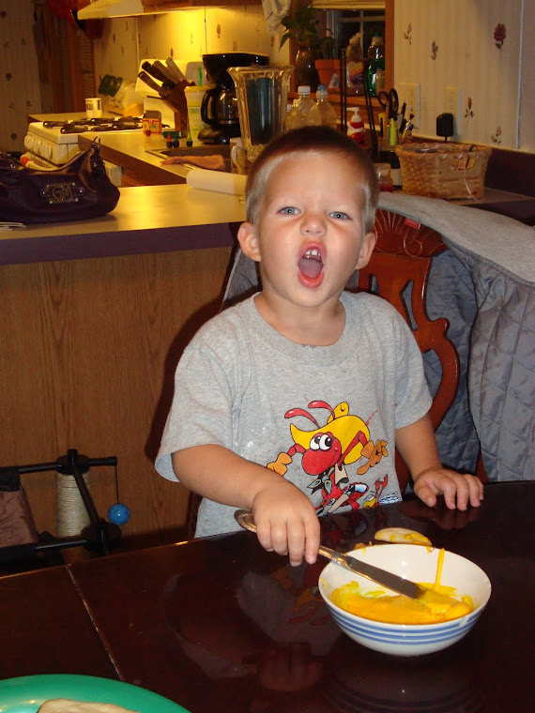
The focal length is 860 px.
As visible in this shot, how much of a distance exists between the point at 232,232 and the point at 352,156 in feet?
3.08

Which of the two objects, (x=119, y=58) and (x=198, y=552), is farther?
(x=119, y=58)

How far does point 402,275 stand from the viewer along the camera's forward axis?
4.62 feet

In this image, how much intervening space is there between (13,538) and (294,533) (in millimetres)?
1136

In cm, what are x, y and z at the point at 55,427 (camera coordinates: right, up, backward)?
(-53, -18, -216)

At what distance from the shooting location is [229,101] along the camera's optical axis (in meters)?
3.44

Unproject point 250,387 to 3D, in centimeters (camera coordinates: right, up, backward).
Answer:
(-2, -4, -115)

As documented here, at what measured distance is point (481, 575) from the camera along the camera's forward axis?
0.73 metres

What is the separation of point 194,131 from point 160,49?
6.24 feet

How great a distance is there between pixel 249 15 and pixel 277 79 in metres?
1.67

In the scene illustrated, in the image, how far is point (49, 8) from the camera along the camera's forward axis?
7.27 m

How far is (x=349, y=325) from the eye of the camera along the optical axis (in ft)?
4.04

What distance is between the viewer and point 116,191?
2.14m

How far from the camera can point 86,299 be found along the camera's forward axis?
210cm

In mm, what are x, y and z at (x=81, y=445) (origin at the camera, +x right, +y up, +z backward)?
(-477, -227, -2197)

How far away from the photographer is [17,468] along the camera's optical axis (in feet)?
5.96

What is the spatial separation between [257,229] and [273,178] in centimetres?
7

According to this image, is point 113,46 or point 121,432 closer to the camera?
point 121,432

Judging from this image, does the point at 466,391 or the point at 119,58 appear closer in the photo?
the point at 466,391

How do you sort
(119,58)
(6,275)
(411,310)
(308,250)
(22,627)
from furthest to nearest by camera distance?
1. (119,58)
2. (6,275)
3. (411,310)
4. (308,250)
5. (22,627)

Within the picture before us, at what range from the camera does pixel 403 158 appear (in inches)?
81.6

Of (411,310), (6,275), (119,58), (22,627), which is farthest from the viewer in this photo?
(119,58)

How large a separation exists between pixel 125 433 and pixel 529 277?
129 cm
